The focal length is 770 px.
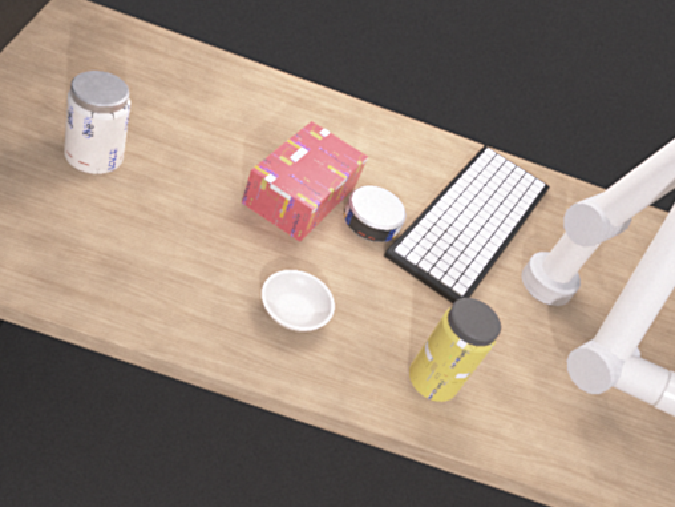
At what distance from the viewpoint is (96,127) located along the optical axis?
956 mm

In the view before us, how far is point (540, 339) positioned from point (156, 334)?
52.2 cm

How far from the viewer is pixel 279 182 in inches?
40.29

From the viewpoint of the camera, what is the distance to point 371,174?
3.928ft

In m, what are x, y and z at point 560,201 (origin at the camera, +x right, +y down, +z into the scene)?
(0.369, -0.086, 1.301)

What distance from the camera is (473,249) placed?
3.694 ft

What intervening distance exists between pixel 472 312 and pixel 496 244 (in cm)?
29.9

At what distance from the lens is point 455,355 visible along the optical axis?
0.87m

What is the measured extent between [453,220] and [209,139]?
38.3 cm

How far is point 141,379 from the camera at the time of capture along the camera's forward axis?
1.59m

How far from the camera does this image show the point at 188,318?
35.77 inches

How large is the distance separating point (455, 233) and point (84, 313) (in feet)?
1.78

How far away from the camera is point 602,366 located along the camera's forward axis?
93.0cm

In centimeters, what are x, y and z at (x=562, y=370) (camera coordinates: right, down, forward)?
(30.0, 15.6, 104.1)

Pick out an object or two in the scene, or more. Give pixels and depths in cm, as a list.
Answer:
- jar (96, 121): 95.0 cm
- keyboard (468, 225): 116.3 cm
- can (374, 214): 108.2 cm
